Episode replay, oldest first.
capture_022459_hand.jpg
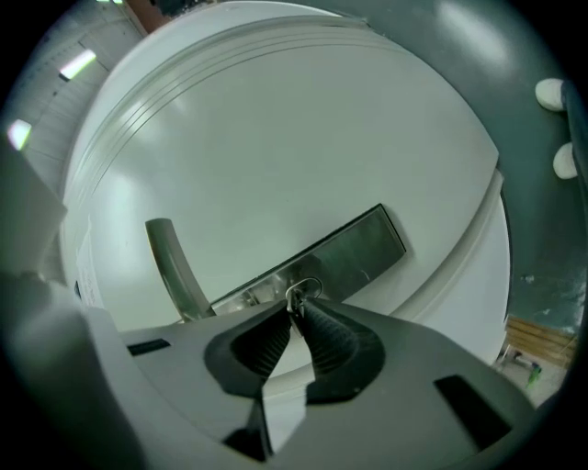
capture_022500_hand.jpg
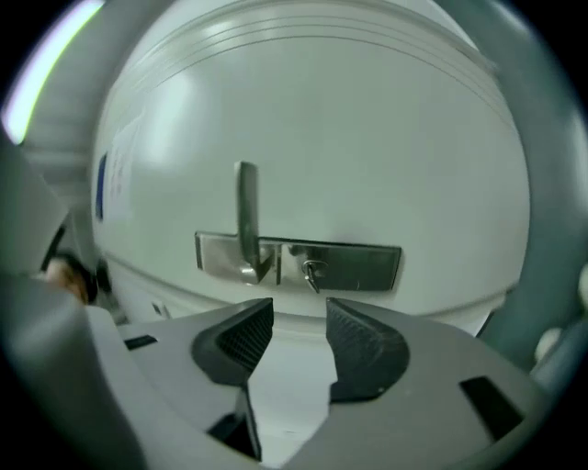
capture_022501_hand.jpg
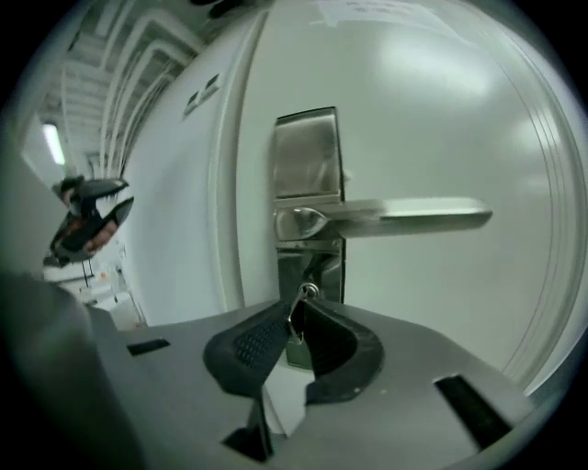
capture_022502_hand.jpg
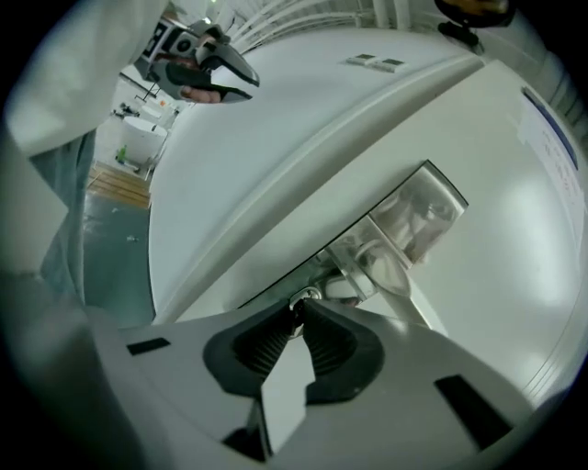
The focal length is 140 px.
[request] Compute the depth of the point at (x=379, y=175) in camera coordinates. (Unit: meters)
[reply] 0.156 m.
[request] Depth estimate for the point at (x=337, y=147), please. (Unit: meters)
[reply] 0.215 m.
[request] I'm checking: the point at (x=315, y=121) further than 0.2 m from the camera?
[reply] Yep.
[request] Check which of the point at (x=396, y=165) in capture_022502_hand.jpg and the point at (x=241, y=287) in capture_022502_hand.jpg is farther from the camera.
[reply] The point at (x=241, y=287) in capture_022502_hand.jpg.
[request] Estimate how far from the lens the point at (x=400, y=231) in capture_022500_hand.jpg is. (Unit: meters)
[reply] 0.186 m.
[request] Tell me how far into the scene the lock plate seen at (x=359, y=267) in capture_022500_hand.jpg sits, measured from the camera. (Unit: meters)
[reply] 0.197 m.
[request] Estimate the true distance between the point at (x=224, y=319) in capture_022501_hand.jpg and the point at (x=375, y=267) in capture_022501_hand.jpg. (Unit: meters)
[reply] 0.134 m.
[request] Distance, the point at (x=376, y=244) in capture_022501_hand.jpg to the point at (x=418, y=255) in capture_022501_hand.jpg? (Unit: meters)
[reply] 0.046 m.
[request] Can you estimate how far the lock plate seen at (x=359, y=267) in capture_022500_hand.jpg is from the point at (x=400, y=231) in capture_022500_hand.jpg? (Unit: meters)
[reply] 0.088 m.
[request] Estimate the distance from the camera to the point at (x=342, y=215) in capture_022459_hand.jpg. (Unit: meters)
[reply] 0.154 m.
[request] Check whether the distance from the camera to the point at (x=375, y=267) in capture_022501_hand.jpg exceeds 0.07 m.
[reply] Yep.
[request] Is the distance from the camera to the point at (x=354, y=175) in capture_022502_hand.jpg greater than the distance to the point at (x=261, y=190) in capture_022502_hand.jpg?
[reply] Nope.
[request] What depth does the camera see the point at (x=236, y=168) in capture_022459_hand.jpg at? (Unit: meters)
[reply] 0.153 m.
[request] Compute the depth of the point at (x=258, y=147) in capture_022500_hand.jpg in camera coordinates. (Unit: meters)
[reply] 0.183 m.
